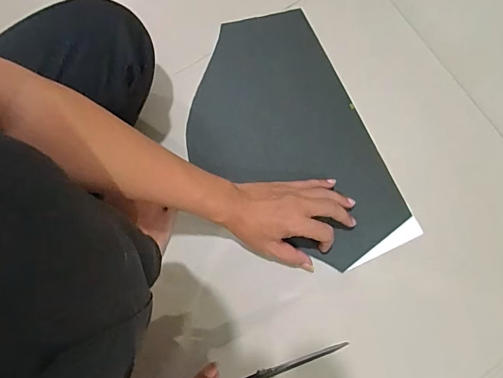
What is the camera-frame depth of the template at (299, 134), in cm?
58.3
